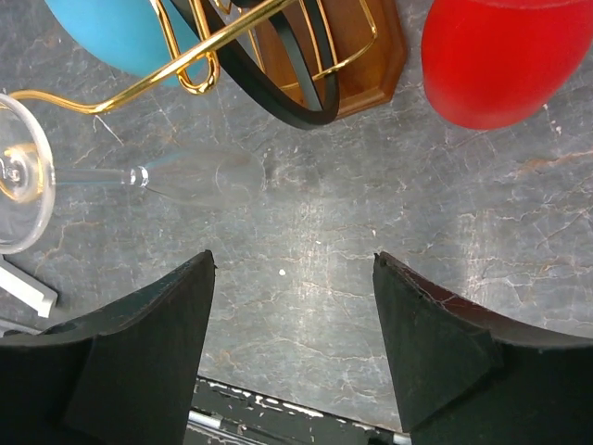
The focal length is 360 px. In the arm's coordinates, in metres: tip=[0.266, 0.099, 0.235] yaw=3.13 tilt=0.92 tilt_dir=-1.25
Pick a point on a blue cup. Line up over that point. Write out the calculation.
Blue cup: at (120, 31)
Where the gripper would land: (382, 231)
Offset right in the picture ≈ -0.140 m
Offset up in the picture ≈ 0.137 m
Picture right, in the arm's axes = (cos(yaw), sin(yaw)) = (cos(3.13), sin(3.13)) = (-1.000, 0.012)
Picture up, in the arm's axes = (-sin(yaw), cos(yaw)) = (-0.012, -1.000)
Move = offset right * picture right + offset up * picture up = -0.140 * (-1.000, 0.012) + 0.137 * (-0.012, -1.000) = (0.138, -0.139) m
New position = tip + move = (0.266, 0.099) + (0.138, -0.139) = (0.404, -0.040) m
Distance to move = sqrt(0.138^2 + (-0.139)^2) = 0.196 m
Lined up to begin with (within 0.02 m)? 0.196 >= 0.02, so no
